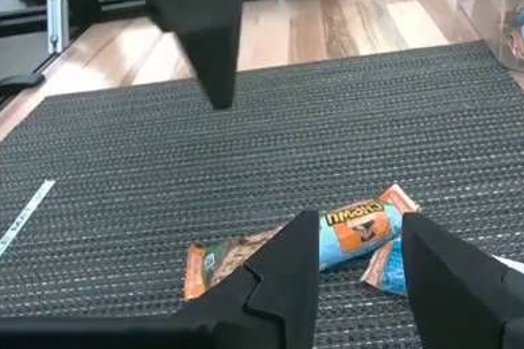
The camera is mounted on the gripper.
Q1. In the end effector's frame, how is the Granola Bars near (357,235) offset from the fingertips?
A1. Right 0.9 centimeters, down 7.3 centimeters, forward 11.6 centimeters

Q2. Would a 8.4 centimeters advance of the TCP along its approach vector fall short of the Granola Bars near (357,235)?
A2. Yes

